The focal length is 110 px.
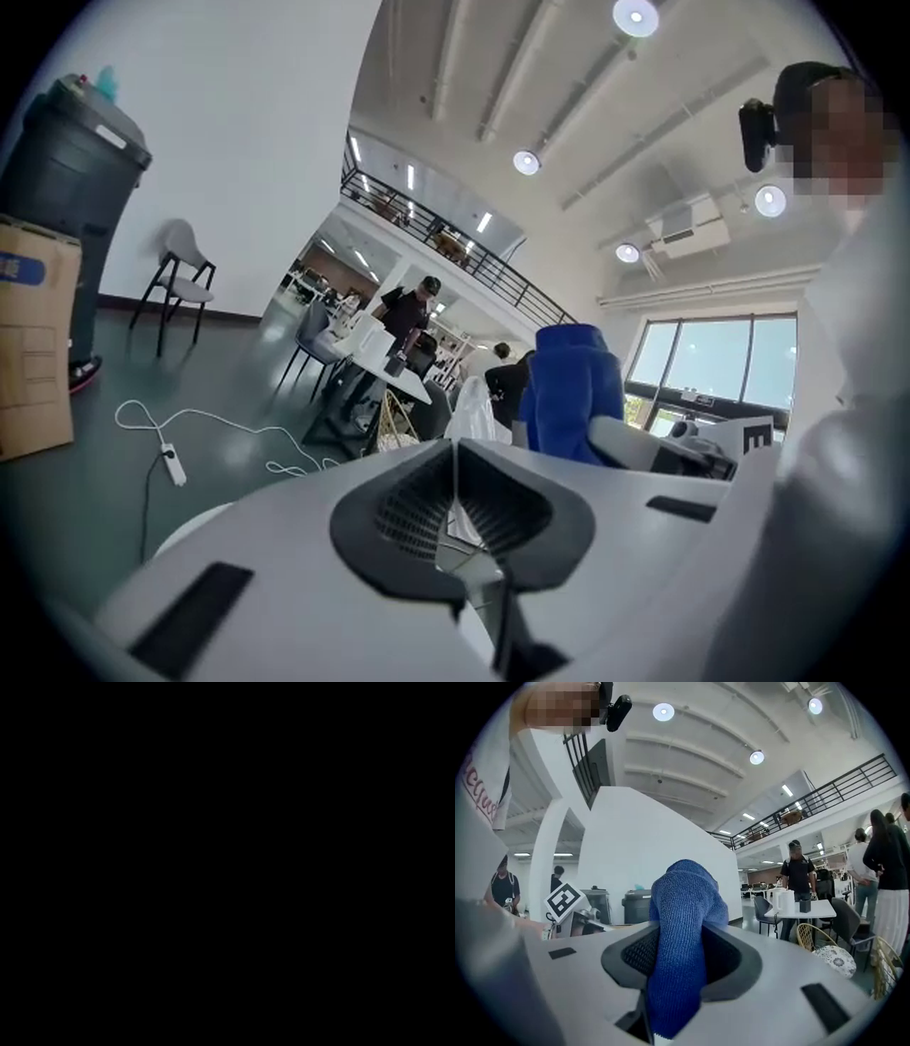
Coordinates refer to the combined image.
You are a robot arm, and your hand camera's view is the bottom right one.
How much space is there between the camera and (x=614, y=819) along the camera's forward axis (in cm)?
198.2

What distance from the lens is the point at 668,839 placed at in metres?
2.359

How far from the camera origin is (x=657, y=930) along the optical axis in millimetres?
76

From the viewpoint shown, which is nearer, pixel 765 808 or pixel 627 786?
pixel 627 786

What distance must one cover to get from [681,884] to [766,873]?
28.988 ft

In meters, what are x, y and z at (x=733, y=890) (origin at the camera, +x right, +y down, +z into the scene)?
(1.423, 0.647, 2.827)

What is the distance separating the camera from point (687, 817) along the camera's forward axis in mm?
7125

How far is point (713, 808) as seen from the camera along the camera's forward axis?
6.412m

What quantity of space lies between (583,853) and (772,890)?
2983 mm

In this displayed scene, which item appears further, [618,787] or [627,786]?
[627,786]

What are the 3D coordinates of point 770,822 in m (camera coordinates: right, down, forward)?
(4.179, -2.147, 4.022)

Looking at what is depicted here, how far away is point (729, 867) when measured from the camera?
9.617 ft

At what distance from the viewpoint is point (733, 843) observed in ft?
17.775

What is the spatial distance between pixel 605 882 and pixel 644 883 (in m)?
0.722

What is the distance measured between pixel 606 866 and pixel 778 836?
527.3 cm

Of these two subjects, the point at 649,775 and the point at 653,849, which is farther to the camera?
the point at 649,775

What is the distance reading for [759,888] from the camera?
6.501m
